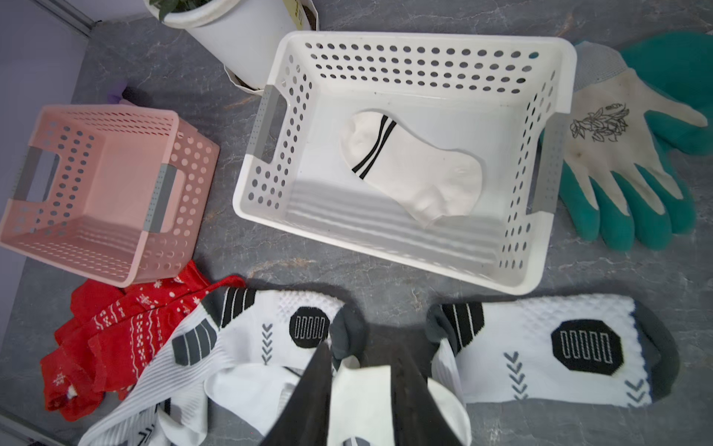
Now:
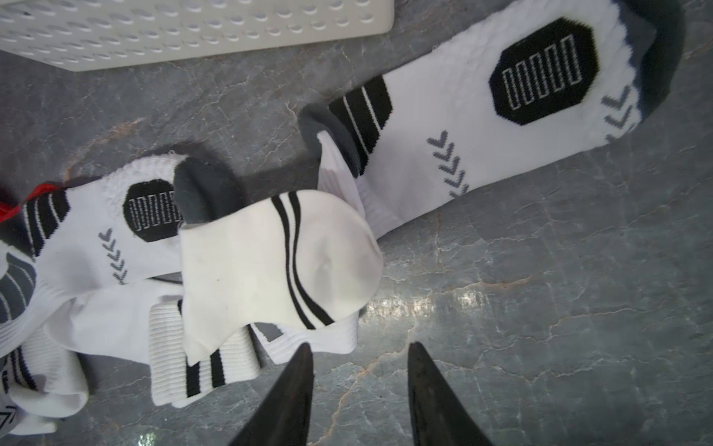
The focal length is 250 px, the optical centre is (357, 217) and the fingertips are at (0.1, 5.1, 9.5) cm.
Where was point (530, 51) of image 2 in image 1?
[580, 328]
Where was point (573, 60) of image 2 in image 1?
[607, 348]
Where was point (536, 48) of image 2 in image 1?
[584, 327]
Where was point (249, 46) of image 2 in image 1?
[401, 259]
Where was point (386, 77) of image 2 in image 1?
[483, 305]
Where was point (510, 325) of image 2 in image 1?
out of view
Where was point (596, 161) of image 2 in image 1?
[621, 412]
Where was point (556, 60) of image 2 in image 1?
[596, 342]
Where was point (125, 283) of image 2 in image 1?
[267, 364]
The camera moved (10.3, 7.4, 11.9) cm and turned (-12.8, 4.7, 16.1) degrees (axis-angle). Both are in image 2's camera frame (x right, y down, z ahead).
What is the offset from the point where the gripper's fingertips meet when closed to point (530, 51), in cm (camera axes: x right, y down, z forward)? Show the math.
Same point in image 1: (580, 328)
Lens distortion: small, but non-square pixels can throw off triangulation
Depth ≈ 14.6 cm
Right of the camera ≈ 10.1 cm
Down from the camera ≈ -9.0 cm
From the fingertips = (right, down, depth) - fingertips = (10.1, -9.0, 14.6) - (0.1, 5.1, 9.5) = (10.0, -14.1, 5.1) cm
Between the fingers? no
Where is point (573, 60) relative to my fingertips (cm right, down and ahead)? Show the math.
Same point in image 1: (607, 348)
Lens distortion: small, but non-square pixels can throw off triangulation
Depth ≈ 13.8 cm
Right of the camera ≈ 11.9 cm
Down from the camera ≈ -8.1 cm
From the fingertips = (right, down, depth) - fingertips = (11.9, -8.1, 13.8) - (0.1, 5.1, 9.5) = (11.8, -13.2, 4.3) cm
Between the fingers? no
